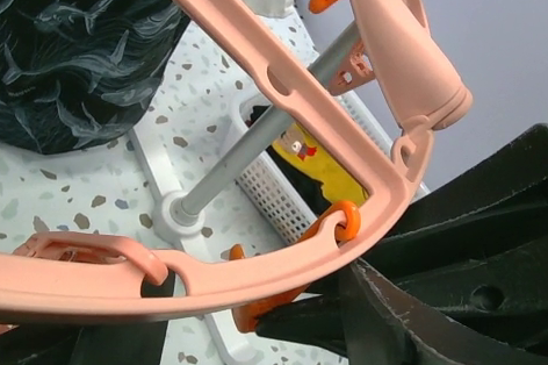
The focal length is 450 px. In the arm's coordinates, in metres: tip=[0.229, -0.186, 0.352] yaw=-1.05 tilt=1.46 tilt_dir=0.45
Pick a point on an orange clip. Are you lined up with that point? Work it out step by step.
Orange clip: pixel (245, 315)
Where the gripper would land, going straight down: (255, 260)
Offset right in the image: about 0.014 m (measured parallel to the ground, though from here the point appears left of the landing spot)
Offset up in the image: about -0.008 m
Image right, in the arm's axes = (cos(yaw), sin(yaw)) = (cos(-1.05), sin(-1.05)) = (0.498, -0.867)
Image up, in the arm's axes = (-sin(yaw), cos(yaw)) = (0.867, 0.498)
Move = offset right * image right + offset up * image up = 0.014 * (0.498, -0.867) + (-0.008) * (0.867, 0.498) = (0.000, -0.016) m
Goal = tip + move = (0.229, -0.186) + (0.000, -0.016) = (0.229, -0.202) m
Length of the move = sqrt(0.000^2 + (-0.016)^2) = 0.016 m
Lined up (within 0.02 m)? 0.016 < 0.02, so yes
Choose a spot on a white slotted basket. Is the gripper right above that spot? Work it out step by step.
White slotted basket: pixel (264, 183)
Where the gripper would land, going straight down: (255, 260)
Offset right in the image: about 0.189 m
Offset up in the image: about 0.265 m
Image right, in the arm's axes = (cos(yaw), sin(yaw)) = (cos(-1.05), sin(-1.05)) = (0.498, -0.867)
Image up, in the arm's axes = (-sin(yaw), cos(yaw)) = (0.867, 0.498)
Move = offset right * image right + offset up * image up = 0.189 * (0.498, -0.867) + 0.265 * (0.867, 0.498) = (0.324, -0.032) m
Goal = tip + move = (0.229, -0.186) + (0.324, -0.032) = (0.553, -0.218) m
Length of the move = sqrt(0.324^2 + (-0.032)^2) = 0.326 m
Lined up (within 0.02 m)? 0.326 >= 0.02, so no
